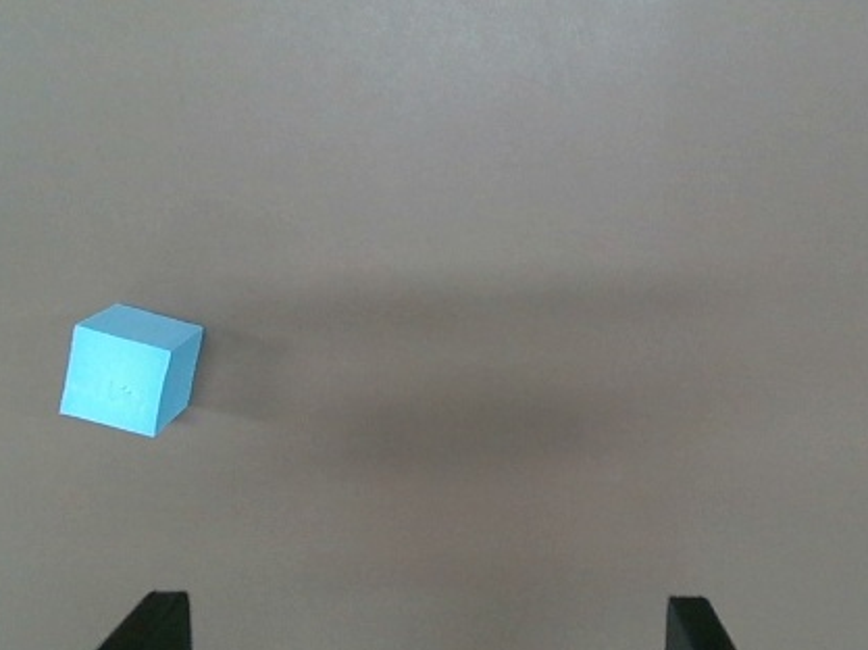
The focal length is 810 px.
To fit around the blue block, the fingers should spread 81 mm.
